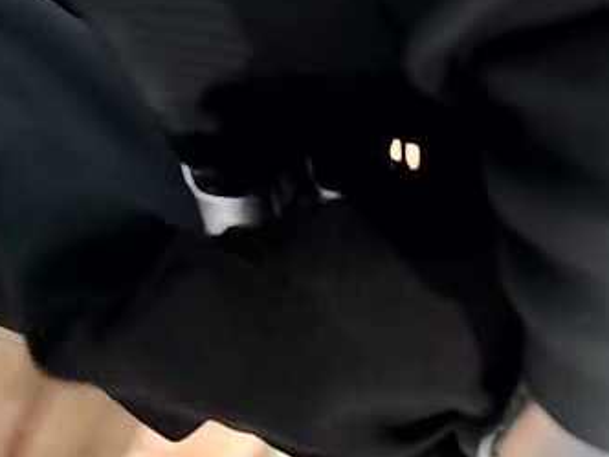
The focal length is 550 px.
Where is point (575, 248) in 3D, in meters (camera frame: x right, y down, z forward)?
(0.030, 0.002, 0.059)

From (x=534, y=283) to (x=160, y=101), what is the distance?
61 mm

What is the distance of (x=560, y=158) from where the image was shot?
58mm

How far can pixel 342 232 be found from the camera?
0.294ft

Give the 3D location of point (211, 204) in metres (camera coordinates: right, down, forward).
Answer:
(-0.016, -0.004, 0.104)

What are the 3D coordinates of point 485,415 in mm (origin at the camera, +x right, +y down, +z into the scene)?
(30, 31, 87)

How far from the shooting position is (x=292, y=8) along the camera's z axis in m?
0.07

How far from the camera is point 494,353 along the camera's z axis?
0.284 ft

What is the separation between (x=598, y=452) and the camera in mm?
77

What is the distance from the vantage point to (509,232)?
0.07 meters

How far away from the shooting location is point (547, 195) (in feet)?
0.20

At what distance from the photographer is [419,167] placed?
92mm

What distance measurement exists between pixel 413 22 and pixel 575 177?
0.081ft

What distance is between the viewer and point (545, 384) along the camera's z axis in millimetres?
76

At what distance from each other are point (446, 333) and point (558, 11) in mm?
49

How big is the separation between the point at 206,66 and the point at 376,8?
0.03 metres
